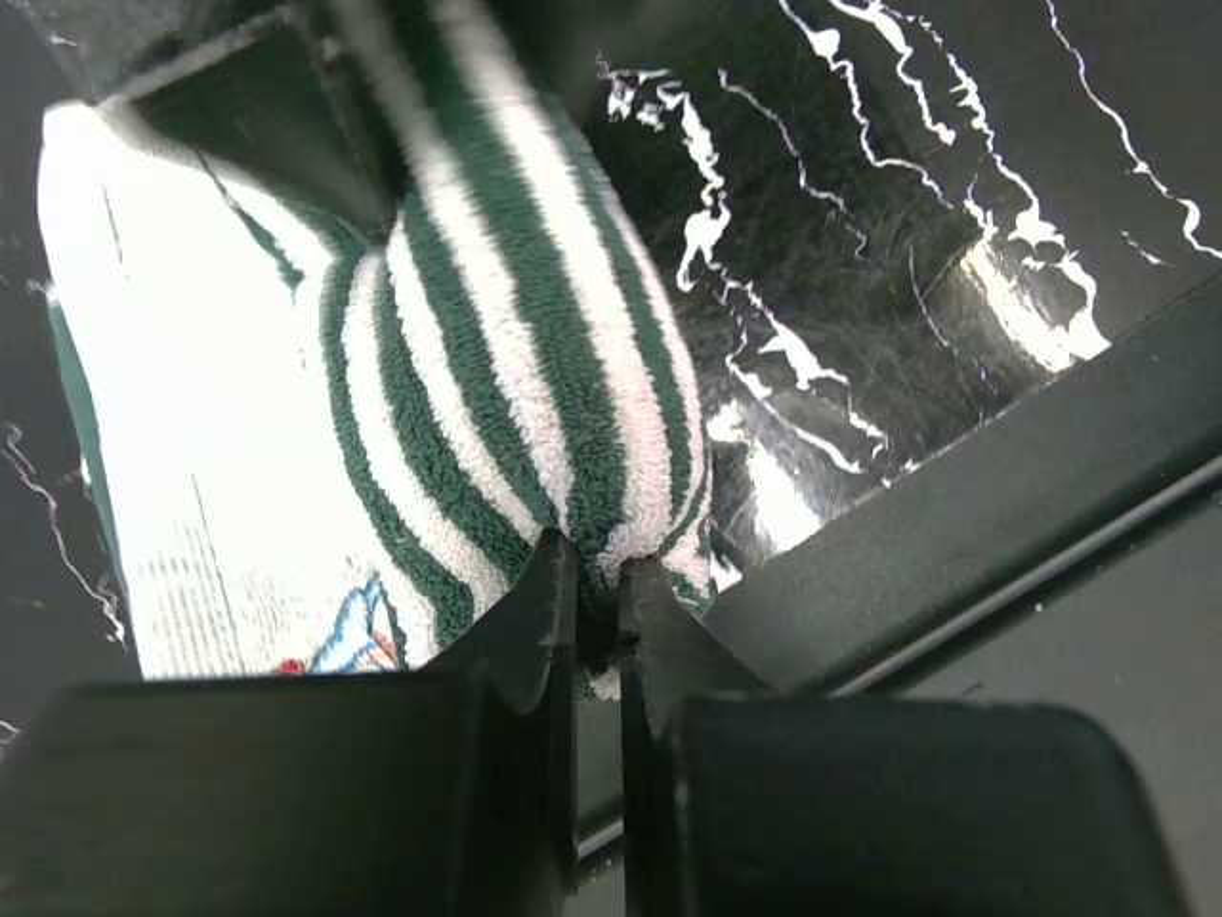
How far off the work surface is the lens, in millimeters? The lens's height over the work surface is 190 mm.
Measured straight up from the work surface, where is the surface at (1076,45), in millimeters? The surface at (1076,45) is 0 mm above the work surface.
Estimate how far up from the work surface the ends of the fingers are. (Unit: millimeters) The fingertips are 42 mm off the work surface.
